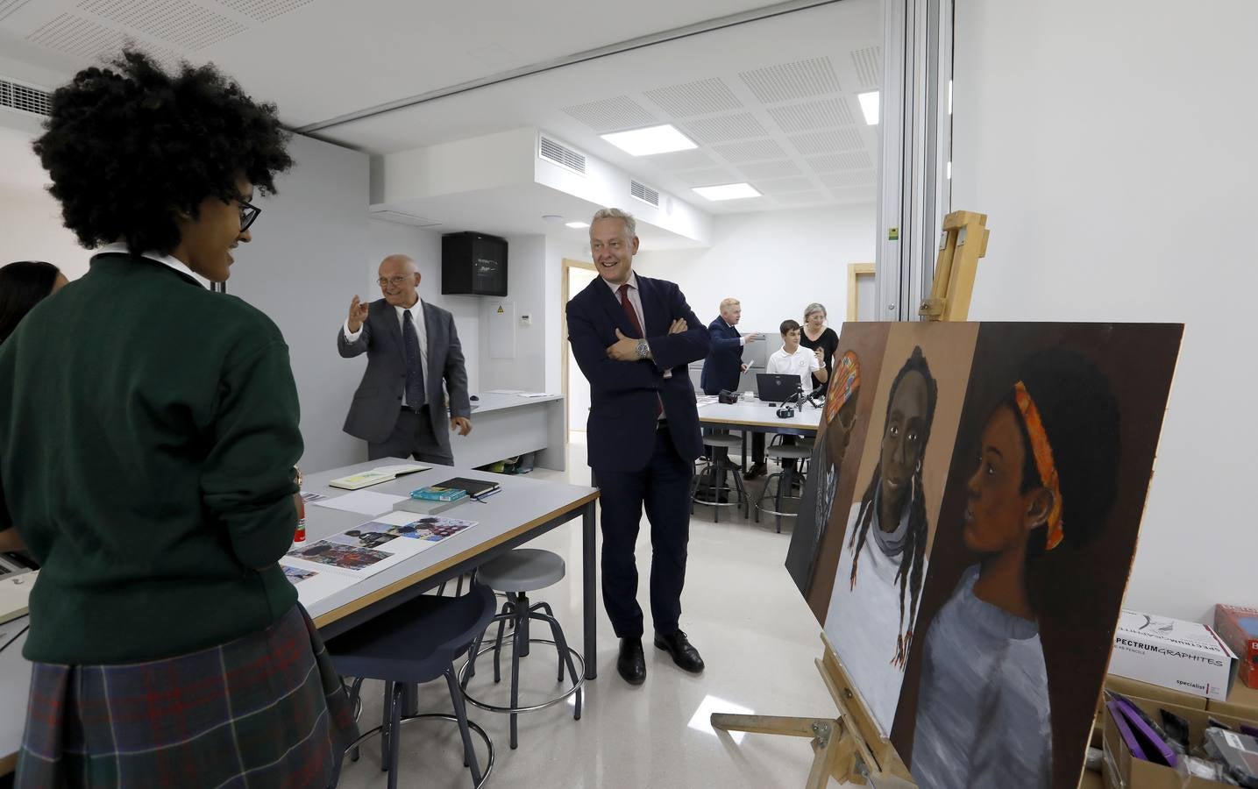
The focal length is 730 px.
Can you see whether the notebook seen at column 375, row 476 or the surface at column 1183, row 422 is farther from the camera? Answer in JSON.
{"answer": "notebook seen at column 375, row 476"}

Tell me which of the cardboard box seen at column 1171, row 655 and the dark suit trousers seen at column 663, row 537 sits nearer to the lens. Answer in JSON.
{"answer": "cardboard box"}

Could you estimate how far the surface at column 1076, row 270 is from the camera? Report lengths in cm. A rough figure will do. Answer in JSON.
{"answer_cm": 182}

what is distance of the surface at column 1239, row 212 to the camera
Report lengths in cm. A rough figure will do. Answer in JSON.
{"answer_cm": 160}

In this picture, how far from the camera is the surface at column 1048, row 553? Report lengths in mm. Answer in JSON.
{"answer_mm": 1008}

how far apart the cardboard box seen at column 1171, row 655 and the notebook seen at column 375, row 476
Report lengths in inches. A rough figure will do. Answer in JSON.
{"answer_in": 88}

